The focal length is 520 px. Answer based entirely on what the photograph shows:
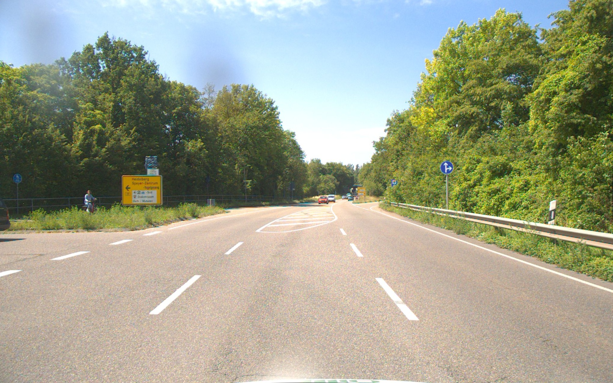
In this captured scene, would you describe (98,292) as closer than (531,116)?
Yes

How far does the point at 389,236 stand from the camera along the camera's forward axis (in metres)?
17.2

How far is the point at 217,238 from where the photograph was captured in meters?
15.9

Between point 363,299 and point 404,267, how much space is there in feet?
10.6

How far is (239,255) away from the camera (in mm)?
12033

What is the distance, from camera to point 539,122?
801 inches

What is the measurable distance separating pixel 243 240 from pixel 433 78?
20.8m

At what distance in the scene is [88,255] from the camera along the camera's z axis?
11.7m

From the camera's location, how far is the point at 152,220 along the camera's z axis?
21038mm

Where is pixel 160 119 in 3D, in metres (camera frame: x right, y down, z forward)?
(-14.89, -6.46, 50.67)

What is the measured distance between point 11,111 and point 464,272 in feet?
111

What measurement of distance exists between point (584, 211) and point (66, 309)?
45.9 ft

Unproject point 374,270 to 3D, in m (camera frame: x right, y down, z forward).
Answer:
(1.23, 1.51, 9.95)

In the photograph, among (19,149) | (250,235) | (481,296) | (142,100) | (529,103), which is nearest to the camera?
(481,296)

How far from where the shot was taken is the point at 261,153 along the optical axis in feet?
243

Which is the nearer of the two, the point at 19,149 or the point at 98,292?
the point at 98,292

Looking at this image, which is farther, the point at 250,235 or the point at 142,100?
the point at 142,100

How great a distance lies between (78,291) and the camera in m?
7.66

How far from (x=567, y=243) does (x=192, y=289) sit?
8413 mm

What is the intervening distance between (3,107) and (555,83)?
33.8 m

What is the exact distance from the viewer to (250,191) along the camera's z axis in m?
72.4

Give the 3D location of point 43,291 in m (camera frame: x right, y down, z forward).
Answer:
(-3.95, 1.45, 7.61)

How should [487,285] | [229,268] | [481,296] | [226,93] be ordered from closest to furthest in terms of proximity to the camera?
[481,296]
[487,285]
[229,268]
[226,93]
